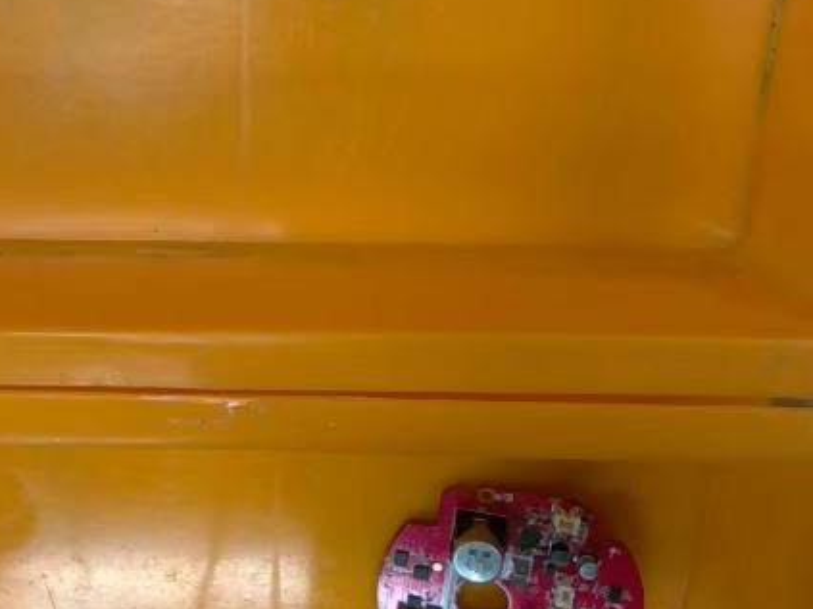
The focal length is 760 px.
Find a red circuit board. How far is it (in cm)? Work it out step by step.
Location: (548, 560)
Edge pixels: (379, 603), (634, 568)
Size in the image = √((634 - 379)² + (603 - 568)²) = 257 px
Real size ≈ 8.8 cm
Depth = focal length · real size / size in the image = 760 · 8.8 / 257 = 26.0 cm
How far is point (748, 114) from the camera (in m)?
0.222
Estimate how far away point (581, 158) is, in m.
0.226
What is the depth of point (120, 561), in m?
0.271
